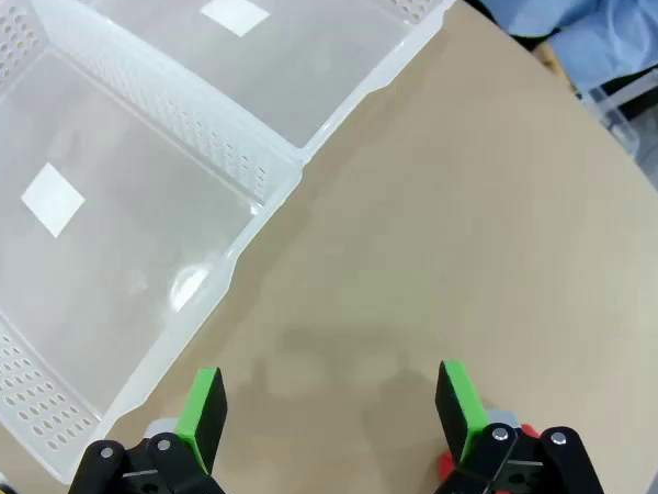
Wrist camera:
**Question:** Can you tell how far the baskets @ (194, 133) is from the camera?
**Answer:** 9.4 in.

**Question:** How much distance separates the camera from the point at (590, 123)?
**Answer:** 13.3 in.

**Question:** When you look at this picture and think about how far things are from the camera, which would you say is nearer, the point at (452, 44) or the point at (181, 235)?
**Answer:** The point at (181, 235).

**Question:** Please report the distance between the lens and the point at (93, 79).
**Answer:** 10.2 in.

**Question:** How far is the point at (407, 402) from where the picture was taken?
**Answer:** 10.2 in.

